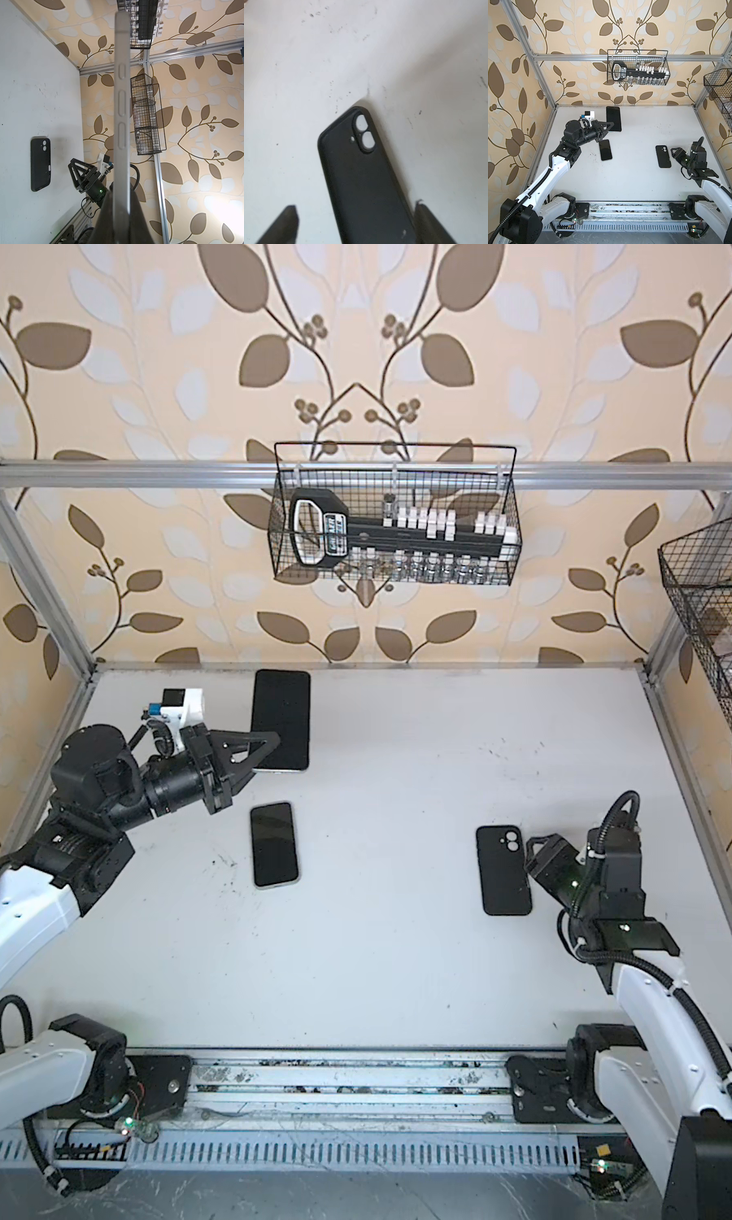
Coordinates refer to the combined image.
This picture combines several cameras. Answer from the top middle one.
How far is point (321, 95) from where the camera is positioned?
0.242 metres

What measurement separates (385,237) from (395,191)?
3.7 cm

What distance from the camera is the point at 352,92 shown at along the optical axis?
0.703ft

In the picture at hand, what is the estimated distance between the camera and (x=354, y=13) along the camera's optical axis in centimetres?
22.5

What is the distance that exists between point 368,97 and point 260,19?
12.31 inches

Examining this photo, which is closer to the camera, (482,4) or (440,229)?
(440,229)

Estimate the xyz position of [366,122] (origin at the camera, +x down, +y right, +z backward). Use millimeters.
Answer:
(0, 1, -190)

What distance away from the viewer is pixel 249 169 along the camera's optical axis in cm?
32.2

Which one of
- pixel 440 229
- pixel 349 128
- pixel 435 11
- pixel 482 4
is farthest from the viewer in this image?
pixel 349 128

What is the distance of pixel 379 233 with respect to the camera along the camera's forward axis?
0.580ft

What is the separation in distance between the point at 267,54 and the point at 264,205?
0.753 ft

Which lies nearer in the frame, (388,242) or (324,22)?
(388,242)

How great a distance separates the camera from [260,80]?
0.337 metres

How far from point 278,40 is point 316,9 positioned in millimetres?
97

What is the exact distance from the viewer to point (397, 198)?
0.170 metres

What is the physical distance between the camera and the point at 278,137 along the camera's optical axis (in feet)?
0.935

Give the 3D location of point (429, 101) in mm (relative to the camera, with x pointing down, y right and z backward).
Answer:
(-16, 51, -167)
